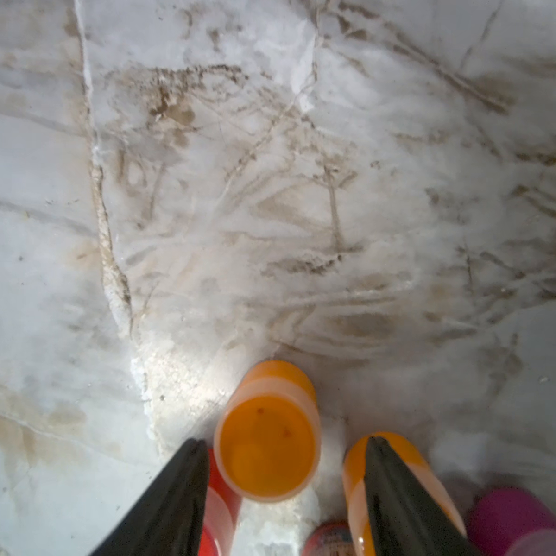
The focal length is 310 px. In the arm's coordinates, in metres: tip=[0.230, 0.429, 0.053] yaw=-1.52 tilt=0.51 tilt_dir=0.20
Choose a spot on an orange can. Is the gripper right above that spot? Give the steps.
Orange can: pixel (267, 452)
Where the gripper would land: (290, 447)
Offset right in the picture ≈ -0.007 m
Offset up in the picture ≈ -0.002 m
Picture right, in the arm's axes = (cos(yaw), sin(yaw)) = (cos(-1.52), sin(-1.52)) = (0.051, -0.999)
Picture up, in the arm's axes = (-sin(yaw), cos(yaw)) = (0.999, 0.051)
Move = offset right · picture right + offset up · picture up = -0.007 · (0.051, -0.999) + (-0.002) · (0.999, 0.051) = (-0.002, 0.007) m
New position = tip + move = (0.230, 0.429) + (-0.002, 0.007) = (0.228, 0.436) m
Length of the move = √((-0.002)² + 0.007²) = 0.007 m
Lined up (within 0.02 m)? 0.007 < 0.02, so yes
